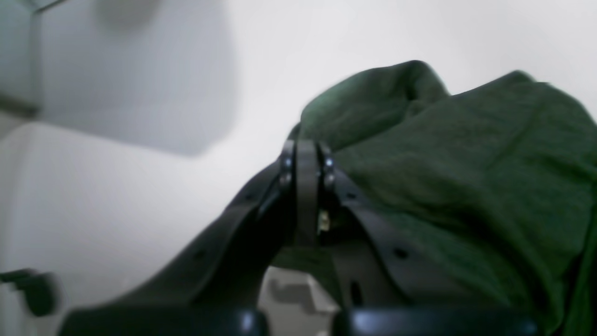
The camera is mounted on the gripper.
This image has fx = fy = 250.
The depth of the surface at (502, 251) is 15.1 cm.
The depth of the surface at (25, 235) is 21.4 cm.
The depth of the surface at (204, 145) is 20.6 cm.
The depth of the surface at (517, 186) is 15.8 cm.
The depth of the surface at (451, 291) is 5.0 cm.
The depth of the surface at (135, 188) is 21.1 cm.
